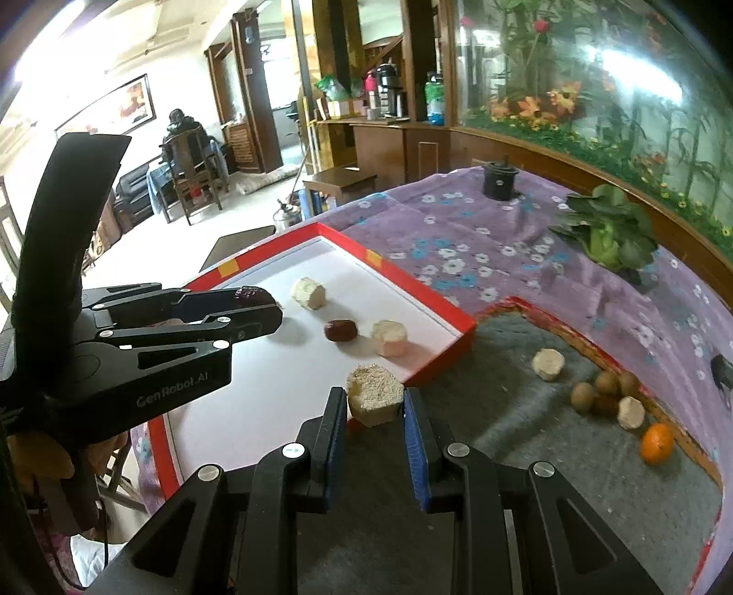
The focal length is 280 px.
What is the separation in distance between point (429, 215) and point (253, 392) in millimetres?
345

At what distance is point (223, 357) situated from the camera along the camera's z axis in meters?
0.100

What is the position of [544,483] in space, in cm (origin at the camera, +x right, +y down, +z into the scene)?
(4.6, 4.2, 5.6)

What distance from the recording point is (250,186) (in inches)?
108.32

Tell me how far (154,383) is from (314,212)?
5.500 ft

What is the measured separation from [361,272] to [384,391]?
211 millimetres

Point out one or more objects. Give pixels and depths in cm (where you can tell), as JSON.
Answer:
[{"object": "small orange tangerine", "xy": [656, 443]}, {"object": "black cylindrical pot", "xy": [500, 182], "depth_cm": 41.6}, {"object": "leafy green vegetable", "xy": [605, 238], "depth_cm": 27.0}, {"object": "grey felt mat", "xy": [527, 440], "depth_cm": 17.0}]

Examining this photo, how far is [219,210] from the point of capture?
2.512m

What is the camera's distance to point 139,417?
67 millimetres

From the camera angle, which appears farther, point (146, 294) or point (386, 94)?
point (386, 94)

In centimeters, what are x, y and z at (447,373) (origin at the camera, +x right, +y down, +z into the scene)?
(6.1, 3.8, 21.4)

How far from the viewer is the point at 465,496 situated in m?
0.057

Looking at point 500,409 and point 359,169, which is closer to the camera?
point 500,409

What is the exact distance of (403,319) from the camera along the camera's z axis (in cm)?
25.4

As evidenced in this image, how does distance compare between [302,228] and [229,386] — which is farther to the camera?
[302,228]

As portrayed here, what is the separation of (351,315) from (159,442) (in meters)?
0.205

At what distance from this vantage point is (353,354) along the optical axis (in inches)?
9.04

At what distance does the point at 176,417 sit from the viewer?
195 millimetres
